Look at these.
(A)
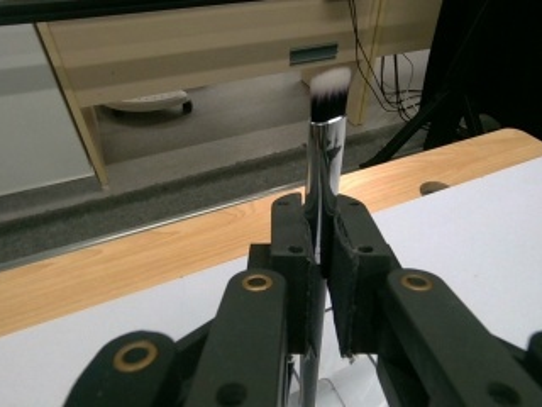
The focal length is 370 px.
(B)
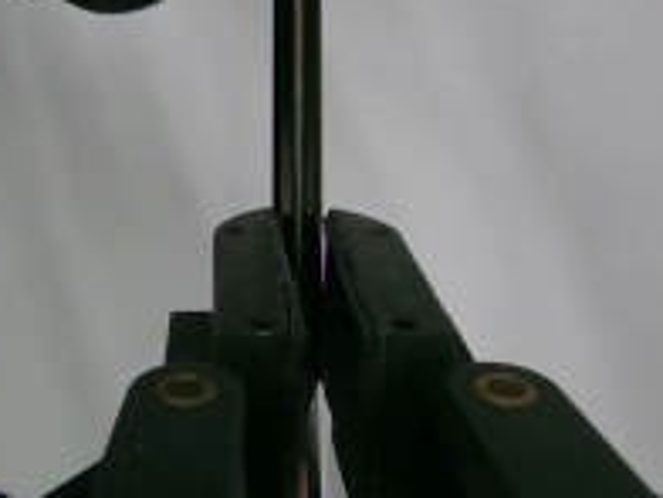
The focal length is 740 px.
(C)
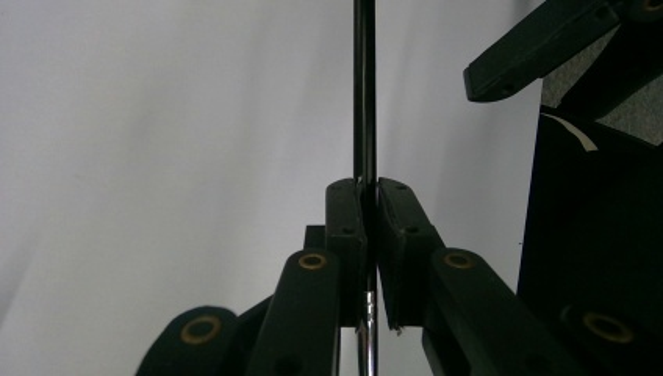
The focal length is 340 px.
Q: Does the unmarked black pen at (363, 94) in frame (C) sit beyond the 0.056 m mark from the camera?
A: Yes
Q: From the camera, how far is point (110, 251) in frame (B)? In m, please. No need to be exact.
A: 0.21 m
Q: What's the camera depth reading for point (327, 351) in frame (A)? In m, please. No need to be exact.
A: 0.30 m
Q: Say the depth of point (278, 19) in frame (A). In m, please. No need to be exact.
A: 1.32 m
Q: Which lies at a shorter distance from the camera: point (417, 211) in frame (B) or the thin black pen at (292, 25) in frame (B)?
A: The thin black pen at (292, 25) in frame (B)
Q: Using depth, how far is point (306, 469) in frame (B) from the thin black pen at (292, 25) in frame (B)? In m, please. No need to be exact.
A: 0.05 m
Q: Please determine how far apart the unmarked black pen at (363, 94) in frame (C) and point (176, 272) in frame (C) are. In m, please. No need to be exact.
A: 0.17 m
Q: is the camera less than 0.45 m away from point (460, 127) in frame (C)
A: Yes
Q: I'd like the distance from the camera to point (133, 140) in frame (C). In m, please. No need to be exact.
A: 0.22 m
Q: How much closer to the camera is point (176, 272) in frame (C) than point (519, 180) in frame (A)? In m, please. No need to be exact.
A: 0.27 m
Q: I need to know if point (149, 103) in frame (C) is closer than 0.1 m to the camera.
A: No
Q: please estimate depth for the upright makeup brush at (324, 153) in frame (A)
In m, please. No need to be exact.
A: 0.09 m
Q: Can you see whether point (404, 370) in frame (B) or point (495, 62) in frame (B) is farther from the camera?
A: Point (495, 62) in frame (B)
